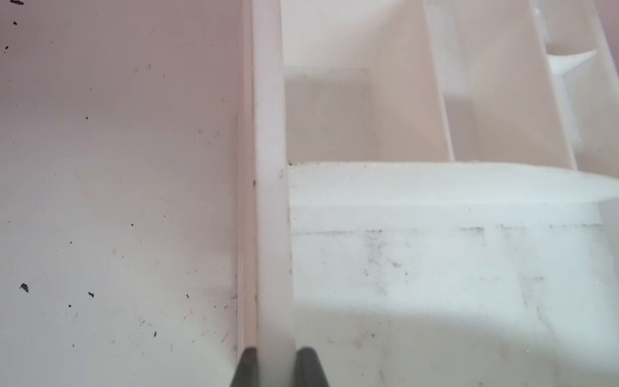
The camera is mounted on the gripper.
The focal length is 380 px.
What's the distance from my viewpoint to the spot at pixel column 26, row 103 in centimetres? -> 34 centimetres.
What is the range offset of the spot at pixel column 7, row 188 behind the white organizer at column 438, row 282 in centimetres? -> 15 centimetres.
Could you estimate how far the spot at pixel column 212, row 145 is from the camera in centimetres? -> 37 centimetres.
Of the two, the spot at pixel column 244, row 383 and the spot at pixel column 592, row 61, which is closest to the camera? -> The spot at pixel column 244, row 383.
